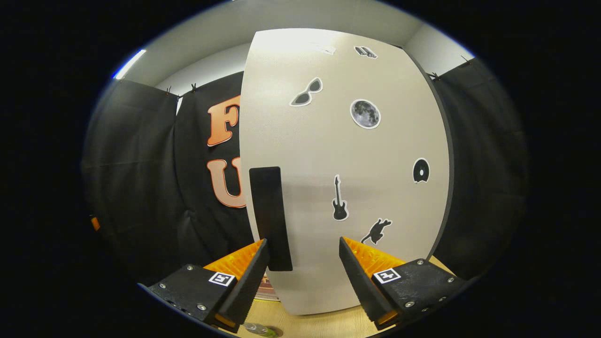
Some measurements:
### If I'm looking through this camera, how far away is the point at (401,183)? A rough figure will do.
16 centimeters.

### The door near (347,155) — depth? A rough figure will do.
15 centimeters.

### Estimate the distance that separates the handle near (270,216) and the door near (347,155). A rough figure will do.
11 centimeters.

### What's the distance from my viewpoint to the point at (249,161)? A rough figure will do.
15 centimeters.

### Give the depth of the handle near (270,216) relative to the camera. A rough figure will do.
13 centimeters.

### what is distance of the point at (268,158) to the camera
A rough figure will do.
15 centimeters.

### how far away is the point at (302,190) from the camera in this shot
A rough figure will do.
15 centimeters.

